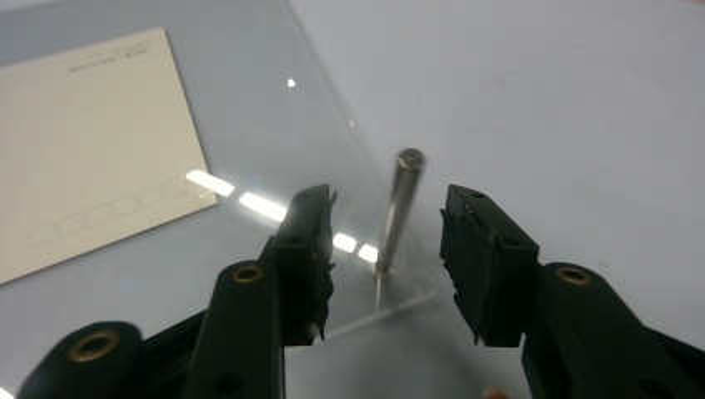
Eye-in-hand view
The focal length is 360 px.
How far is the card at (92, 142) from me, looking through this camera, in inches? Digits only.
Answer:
6.7
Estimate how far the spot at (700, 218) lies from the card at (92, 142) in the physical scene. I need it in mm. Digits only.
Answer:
271
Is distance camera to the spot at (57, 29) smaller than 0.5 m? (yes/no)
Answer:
Yes
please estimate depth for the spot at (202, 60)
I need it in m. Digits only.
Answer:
0.202
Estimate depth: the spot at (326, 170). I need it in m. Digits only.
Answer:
0.162
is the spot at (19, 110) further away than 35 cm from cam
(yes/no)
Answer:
No
